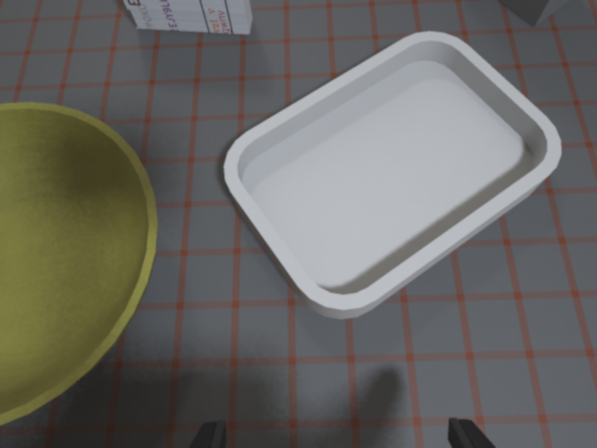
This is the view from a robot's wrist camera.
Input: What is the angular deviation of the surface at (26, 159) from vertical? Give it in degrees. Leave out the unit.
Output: 44
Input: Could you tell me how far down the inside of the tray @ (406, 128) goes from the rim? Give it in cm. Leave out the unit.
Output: 1.2
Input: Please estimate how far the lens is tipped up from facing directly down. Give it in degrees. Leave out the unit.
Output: 22
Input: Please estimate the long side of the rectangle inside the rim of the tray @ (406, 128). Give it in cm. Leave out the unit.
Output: 10.9
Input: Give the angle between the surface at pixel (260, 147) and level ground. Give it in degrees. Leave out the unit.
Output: 90
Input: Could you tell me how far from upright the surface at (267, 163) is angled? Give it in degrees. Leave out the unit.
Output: 90
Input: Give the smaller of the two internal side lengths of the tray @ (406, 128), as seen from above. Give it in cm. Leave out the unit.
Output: 7.3
